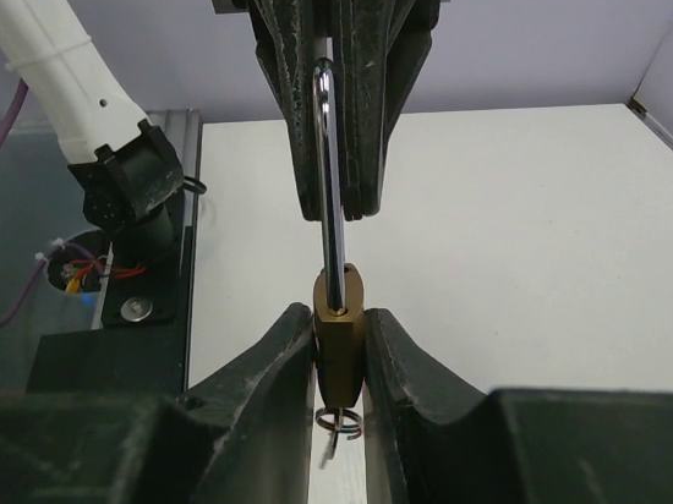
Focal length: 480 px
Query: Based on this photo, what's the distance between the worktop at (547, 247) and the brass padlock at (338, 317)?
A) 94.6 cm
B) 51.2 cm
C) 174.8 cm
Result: B
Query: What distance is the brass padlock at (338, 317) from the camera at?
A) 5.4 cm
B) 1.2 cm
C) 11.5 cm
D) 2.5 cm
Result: C
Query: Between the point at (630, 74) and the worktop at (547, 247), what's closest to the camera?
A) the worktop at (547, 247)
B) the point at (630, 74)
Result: A
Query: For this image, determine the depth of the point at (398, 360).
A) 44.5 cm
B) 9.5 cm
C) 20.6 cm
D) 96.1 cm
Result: B
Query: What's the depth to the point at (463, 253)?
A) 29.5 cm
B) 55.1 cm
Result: B
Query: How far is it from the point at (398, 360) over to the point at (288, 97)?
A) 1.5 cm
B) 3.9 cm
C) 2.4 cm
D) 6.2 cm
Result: D
